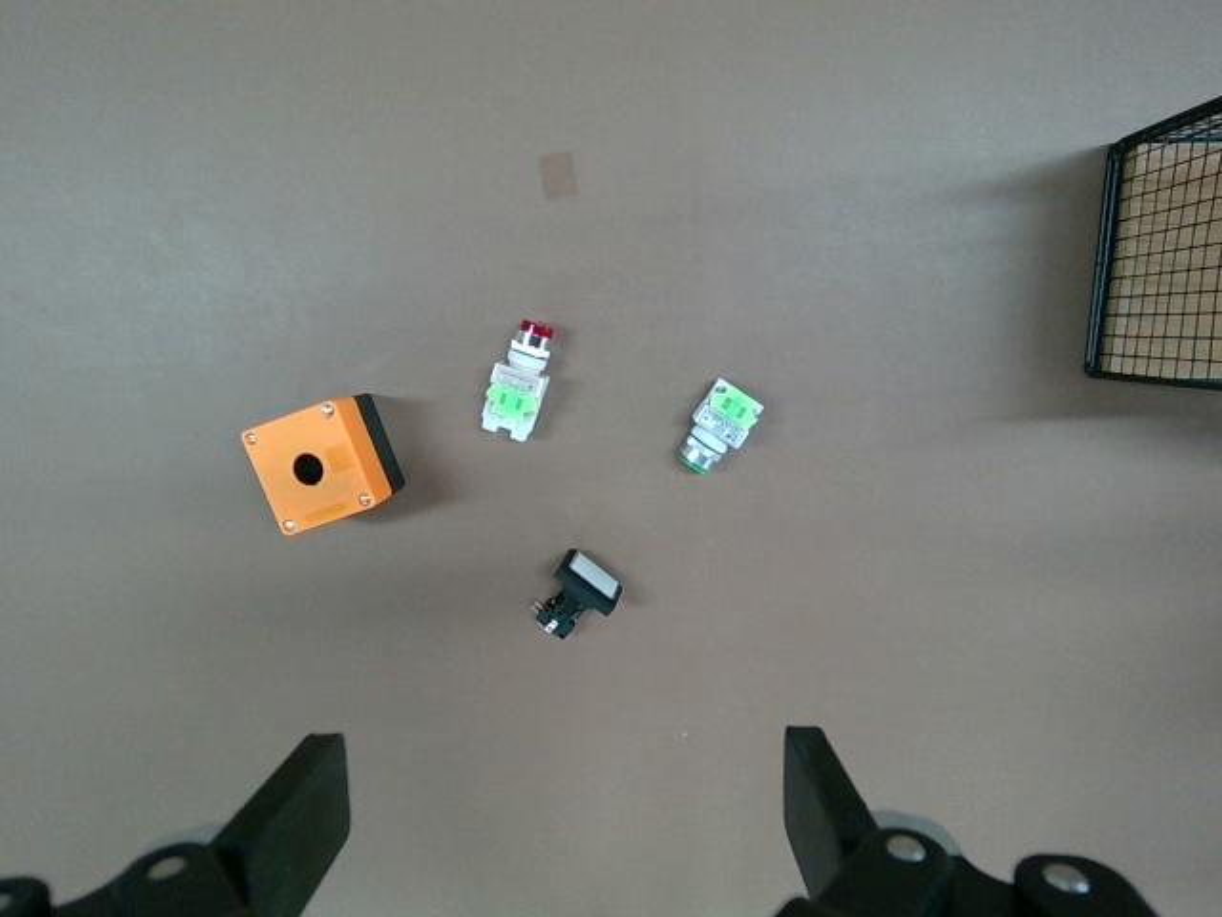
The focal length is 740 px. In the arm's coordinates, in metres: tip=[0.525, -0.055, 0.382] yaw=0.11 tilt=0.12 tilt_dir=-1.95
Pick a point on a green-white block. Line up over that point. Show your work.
Green-white block: pixel (724, 423)
Spot straight below the gripper: (634, 446)
Gap right in the image ≈ 0.064 m
Gap up in the image ≈ 0.021 m
Image right, in the arm's axes = (cos(yaw), sin(yaw)) = (cos(0.11), sin(0.11)) = (0.994, 0.110)
Image up, in the arm's axes = (-sin(yaw), cos(yaw)) = (-0.110, 0.994)
Move = gap right * image right + gap up * image up = 0.064 * (0.994, 0.110) + 0.021 * (-0.110, 0.994) = (0.061, 0.028) m
New position = tip + move = (0.525, -0.055) + (0.061, 0.028) = (0.586, -0.027) m
Distance to move = sqrt(0.061^2 + 0.028^2) = 0.067 m
Already lined up (within 0.02 m)? 0.067 >= 0.02, so no
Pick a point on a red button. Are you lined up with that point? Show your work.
Red button: pixel (518, 383)
Spot straight below the gripper: (634, 446)
Gap right in the image ≈ -0.079 m
Gap up in the image ≈ 0.050 m
Image right, in the arm's axes = (cos(yaw), sin(yaw)) = (cos(0.11), sin(0.11)) = (0.994, 0.110)
Image up, in the arm's axes = (-sin(yaw), cos(yaw)) = (-0.110, 0.994)
Move = gap right * image right + gap up * image up = -0.079 * (0.994, 0.110) + 0.050 * (-0.110, 0.994) = (-0.084, 0.041) m
New position = tip + move = (0.525, -0.055) + (-0.084, 0.041) = (0.441, -0.014) m
Distance to move = sqrt((-0.084)^2 + 0.041^2) = 0.093 m
Lined up (within 0.02 m)? 0.093 >= 0.02, so no
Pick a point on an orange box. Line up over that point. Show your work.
Orange box: pixel (321, 465)
Spot straight below the gripper: (634, 446)
Gap right in the image ≈ -0.212 m
Gap up in the image ≈ -0.002 m
Image right, in the arm's axes = (cos(yaw), sin(yaw)) = (cos(0.11), sin(0.11)) = (0.994, 0.110)
Image up, in the arm's axes = (-sin(yaw), cos(yaw)) = (-0.110, 0.994)
Move = gap right * image right + gap up * image up = -0.212 * (0.994, 0.110) + (-0.002) * (-0.110, 0.994) = (-0.211, -0.025) m
New position = tip + move = (0.525, -0.055) + (-0.211, -0.025) = (0.314, -0.080) m
Distance to move = sqrt((-0.211)^2 + (-0.025)^2) = 0.212 m
Already lined up (within 0.02 m)? 0.212 >= 0.02, so no
